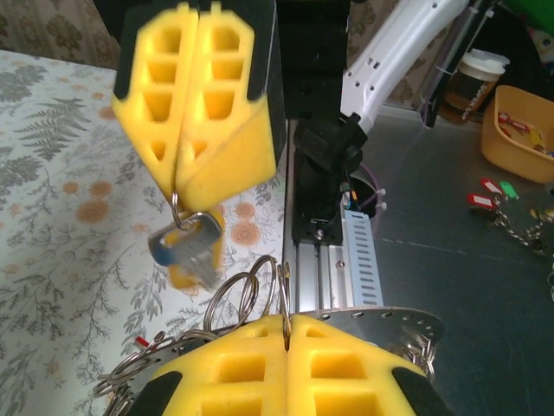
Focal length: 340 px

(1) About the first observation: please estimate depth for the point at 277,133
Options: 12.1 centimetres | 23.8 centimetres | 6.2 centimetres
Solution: 12.1 centimetres
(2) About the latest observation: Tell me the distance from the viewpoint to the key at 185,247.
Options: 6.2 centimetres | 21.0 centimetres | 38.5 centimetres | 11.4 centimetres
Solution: 11.4 centimetres
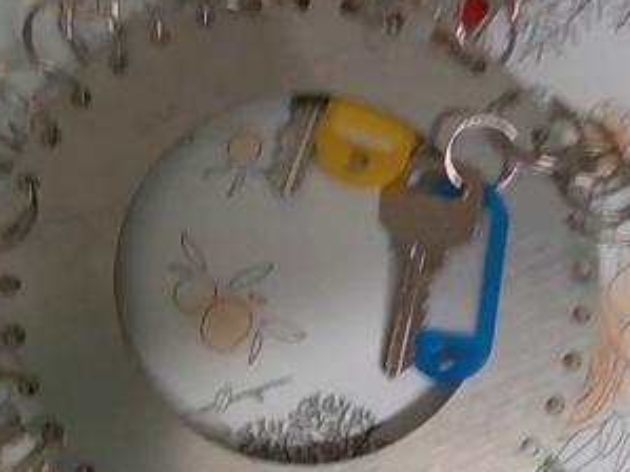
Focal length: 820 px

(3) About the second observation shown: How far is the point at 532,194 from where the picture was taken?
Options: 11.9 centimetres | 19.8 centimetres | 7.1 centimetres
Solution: 19.8 centimetres
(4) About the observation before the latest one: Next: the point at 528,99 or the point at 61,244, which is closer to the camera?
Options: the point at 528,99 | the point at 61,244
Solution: the point at 61,244
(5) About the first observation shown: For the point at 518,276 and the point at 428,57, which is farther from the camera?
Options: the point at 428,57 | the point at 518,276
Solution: the point at 428,57
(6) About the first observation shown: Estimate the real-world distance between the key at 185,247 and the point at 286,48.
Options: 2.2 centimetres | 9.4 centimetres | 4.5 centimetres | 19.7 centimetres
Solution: 9.4 centimetres
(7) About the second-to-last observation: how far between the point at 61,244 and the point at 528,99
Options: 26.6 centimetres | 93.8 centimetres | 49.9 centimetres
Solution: 93.8 centimetres
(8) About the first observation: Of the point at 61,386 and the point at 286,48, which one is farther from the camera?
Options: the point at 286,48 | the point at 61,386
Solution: the point at 61,386
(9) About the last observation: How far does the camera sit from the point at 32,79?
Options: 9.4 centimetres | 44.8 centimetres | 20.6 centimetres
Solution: 20.6 centimetres
